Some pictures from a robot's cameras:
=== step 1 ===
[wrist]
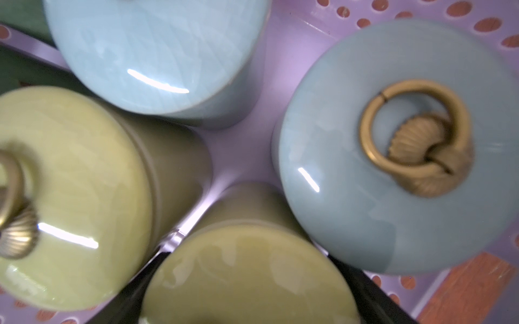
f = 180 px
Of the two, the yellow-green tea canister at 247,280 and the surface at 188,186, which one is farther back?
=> surface at 188,186
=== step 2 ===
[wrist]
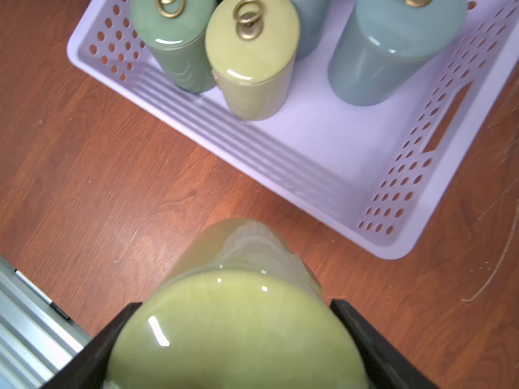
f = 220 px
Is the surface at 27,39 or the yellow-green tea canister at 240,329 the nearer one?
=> yellow-green tea canister at 240,329
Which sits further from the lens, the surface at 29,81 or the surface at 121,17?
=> surface at 29,81
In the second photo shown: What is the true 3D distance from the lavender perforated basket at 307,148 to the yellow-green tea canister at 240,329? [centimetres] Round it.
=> 22
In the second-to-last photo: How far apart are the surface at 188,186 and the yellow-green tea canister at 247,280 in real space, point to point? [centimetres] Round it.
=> 6
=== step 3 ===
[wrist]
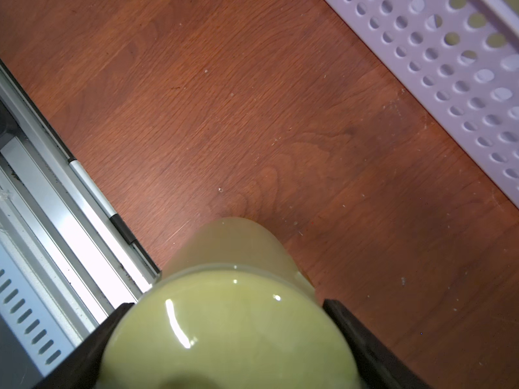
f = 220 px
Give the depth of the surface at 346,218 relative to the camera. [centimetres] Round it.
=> 20
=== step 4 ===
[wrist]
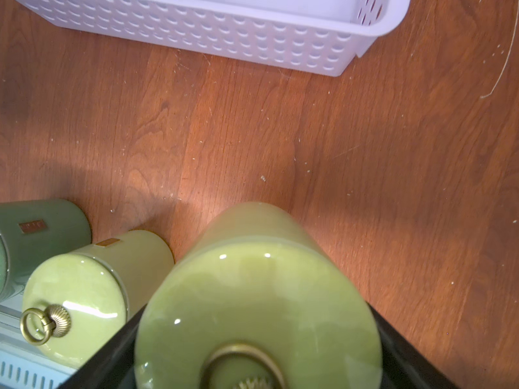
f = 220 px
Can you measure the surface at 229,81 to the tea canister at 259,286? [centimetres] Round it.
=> 21
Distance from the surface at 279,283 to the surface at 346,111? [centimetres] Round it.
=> 20
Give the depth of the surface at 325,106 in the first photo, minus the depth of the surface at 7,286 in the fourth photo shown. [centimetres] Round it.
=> -11
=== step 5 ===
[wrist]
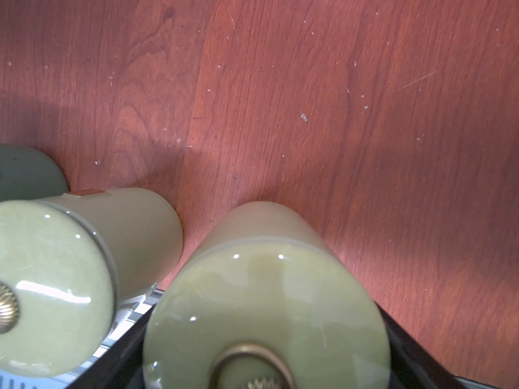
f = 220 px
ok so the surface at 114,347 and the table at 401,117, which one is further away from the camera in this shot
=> table at 401,117
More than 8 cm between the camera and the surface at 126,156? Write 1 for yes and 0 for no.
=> 1
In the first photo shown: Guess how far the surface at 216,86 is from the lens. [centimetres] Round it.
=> 6
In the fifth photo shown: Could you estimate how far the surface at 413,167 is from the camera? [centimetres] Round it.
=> 16
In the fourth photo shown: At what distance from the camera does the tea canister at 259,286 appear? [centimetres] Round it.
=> 6
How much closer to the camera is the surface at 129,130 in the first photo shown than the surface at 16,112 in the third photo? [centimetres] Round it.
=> 11
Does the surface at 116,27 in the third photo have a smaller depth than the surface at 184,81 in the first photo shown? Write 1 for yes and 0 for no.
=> 0
